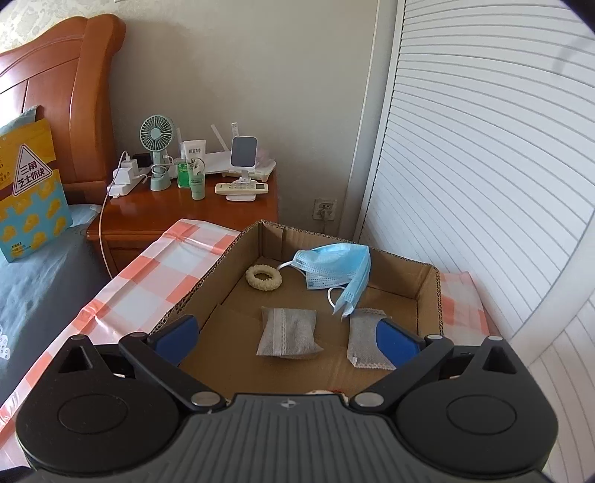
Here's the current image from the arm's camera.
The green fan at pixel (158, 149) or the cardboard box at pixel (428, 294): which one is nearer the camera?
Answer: The cardboard box.
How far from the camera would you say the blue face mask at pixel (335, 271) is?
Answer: Around 34.2 cm.
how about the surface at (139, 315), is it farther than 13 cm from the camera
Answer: Yes.
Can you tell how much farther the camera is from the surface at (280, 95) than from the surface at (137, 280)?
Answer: Around 40.8 cm.
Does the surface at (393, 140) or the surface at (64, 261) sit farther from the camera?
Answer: The surface at (393, 140).
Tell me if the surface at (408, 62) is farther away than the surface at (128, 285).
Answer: Yes.
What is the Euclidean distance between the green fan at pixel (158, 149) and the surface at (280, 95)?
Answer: Around 41.1 cm.
